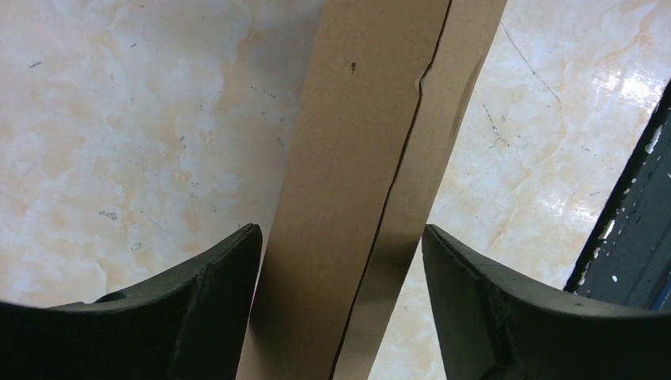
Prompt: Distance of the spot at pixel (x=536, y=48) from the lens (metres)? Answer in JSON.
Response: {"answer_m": 0.201}

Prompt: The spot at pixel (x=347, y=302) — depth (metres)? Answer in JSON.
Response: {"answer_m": 0.112}

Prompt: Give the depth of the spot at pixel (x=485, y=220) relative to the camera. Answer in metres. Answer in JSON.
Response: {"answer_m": 0.227}

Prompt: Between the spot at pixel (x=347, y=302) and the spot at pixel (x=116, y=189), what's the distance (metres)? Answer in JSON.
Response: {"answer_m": 0.172}

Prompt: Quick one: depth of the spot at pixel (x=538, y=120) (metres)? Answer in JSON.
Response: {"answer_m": 0.212}

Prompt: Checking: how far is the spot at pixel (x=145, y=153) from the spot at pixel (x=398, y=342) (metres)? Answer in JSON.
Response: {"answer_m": 0.212}

